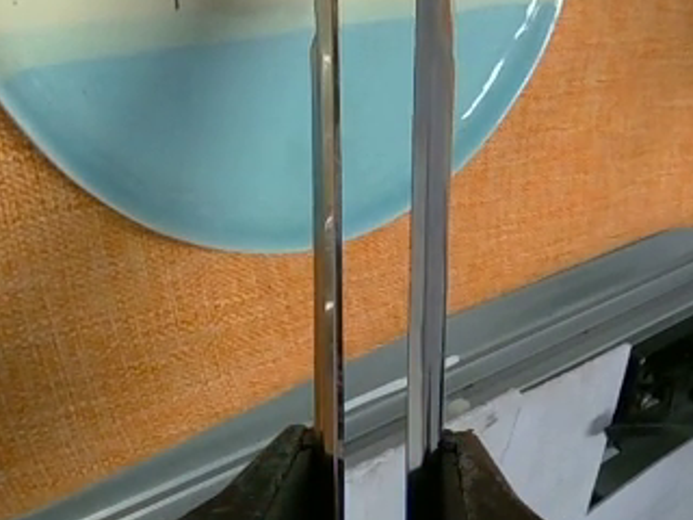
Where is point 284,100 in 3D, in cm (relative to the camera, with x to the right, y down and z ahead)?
(-1.7, -4.4, 24.6)

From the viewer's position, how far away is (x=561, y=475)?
0.46 meters

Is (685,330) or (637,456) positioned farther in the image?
(637,456)

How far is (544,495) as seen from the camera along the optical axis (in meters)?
0.45

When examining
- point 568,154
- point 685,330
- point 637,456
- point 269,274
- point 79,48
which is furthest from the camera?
point 637,456

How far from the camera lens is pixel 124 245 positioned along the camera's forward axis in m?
0.23

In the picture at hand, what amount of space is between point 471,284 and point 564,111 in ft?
0.25

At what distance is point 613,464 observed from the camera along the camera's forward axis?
497 millimetres

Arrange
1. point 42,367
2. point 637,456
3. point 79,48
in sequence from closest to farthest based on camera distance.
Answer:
point 79,48 → point 42,367 → point 637,456

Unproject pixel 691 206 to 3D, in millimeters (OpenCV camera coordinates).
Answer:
(166, -26, 402)

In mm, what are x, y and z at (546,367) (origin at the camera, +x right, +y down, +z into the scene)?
(98, 52, 406)

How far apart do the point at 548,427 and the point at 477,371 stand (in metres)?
0.07

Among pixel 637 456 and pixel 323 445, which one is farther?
pixel 637 456

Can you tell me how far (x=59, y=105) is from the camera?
0.20 m

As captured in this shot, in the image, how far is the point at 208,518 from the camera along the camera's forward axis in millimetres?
99

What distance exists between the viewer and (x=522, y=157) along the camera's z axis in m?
0.33

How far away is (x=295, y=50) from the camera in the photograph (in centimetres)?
24.3

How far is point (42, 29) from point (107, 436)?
111 millimetres

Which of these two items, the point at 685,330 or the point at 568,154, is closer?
the point at 568,154

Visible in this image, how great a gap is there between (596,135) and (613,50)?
1.32 inches

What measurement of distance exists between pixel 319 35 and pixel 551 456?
0.28m

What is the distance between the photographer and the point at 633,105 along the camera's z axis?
1.181 feet
